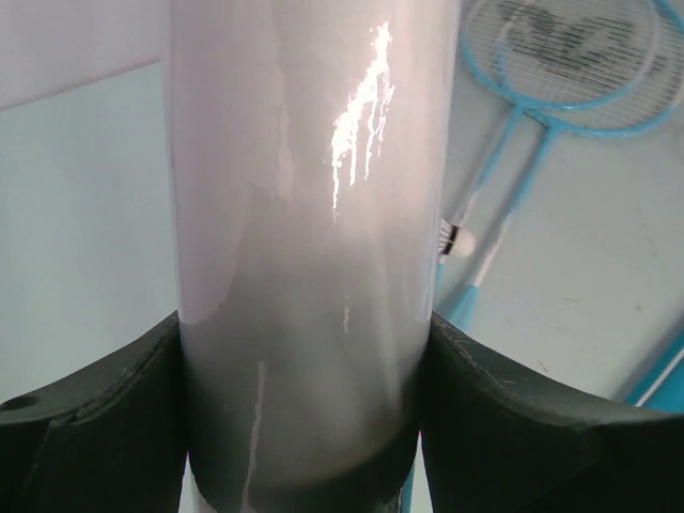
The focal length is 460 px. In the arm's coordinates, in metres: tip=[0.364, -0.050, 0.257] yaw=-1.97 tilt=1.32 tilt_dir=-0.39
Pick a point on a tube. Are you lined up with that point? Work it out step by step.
Tube: pixel (310, 88)
Where the gripper would land if it went straight down: (306, 312)
Gap right in the picture ~ 0.005 m
Gap up in the picture ~ 0.011 m
Picture right, in the arm's axes = (cos(yaw), sin(yaw)) = (cos(-1.97), sin(-1.97)) = (-0.389, -0.921)
Picture up, in the arm's axes = (-sin(yaw), cos(yaw)) = (0.921, -0.389)
Move = gap right * picture right + gap up * picture up = 0.005 * (-0.389, -0.921) + 0.011 * (0.921, -0.389) = (0.008, -0.009) m
New position = tip + move = (0.364, -0.050) + (0.008, -0.009) = (0.372, -0.059) m
Length of the move = sqrt(0.008**2 + (-0.009)**2) = 0.012 m
Lined up (within 0.02 m)? 0.012 < 0.02, so yes
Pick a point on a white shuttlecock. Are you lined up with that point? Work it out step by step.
White shuttlecock: pixel (454, 237)
Where the gripper would land if it went straight down: (306, 312)
Gap right in the picture ~ 0.113 m
Gap up in the picture ~ 0.130 m
Picture right, in the arm's axes = (cos(yaw), sin(yaw)) = (cos(-1.97), sin(-1.97)) = (-0.389, -0.921)
Picture up, in the arm's axes = (-sin(yaw), cos(yaw)) = (0.921, -0.389)
Move = gap right * picture right + gap up * picture up = 0.113 * (-0.389, -0.921) + 0.130 * (0.921, -0.389) = (0.076, -0.155) m
New position = tip + move = (0.364, -0.050) + (0.076, -0.155) = (0.440, -0.205) m
Length of the move = sqrt(0.076**2 + (-0.155)**2) = 0.173 m
Lined up (within 0.02 m)? 0.173 >= 0.02, so no
